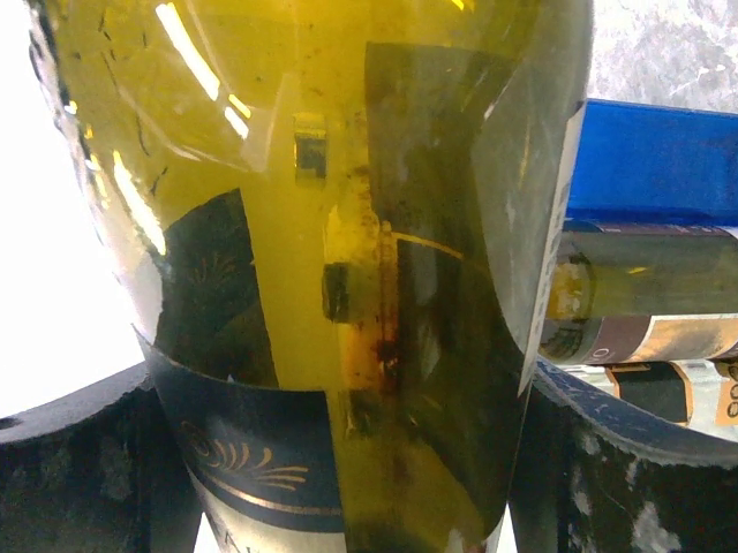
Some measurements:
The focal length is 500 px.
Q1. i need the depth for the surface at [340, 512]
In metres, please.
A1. 0.079 m

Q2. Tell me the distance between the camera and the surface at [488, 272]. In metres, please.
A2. 0.069 m

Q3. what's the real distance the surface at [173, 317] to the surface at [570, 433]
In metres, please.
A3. 0.061 m

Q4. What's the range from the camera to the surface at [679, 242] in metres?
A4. 0.243 m

